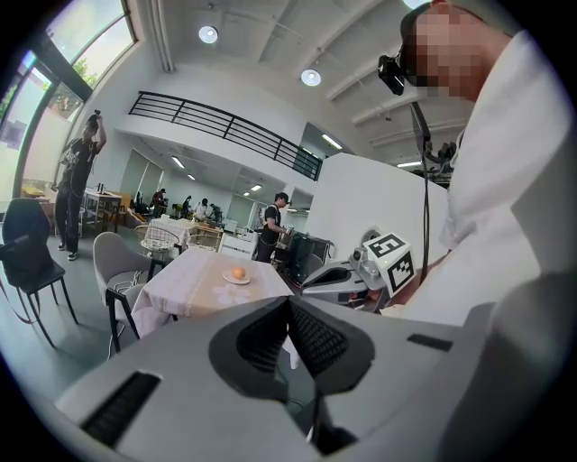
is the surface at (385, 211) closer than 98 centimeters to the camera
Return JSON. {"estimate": false}
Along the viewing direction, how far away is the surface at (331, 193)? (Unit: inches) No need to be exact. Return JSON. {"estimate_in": 141}
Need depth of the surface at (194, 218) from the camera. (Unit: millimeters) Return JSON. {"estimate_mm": 3515}
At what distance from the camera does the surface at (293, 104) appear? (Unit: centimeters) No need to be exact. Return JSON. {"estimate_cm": 364}
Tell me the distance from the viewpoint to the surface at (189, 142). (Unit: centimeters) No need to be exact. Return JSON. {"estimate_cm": 257}
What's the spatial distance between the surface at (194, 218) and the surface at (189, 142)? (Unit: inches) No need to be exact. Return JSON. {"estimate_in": 82}
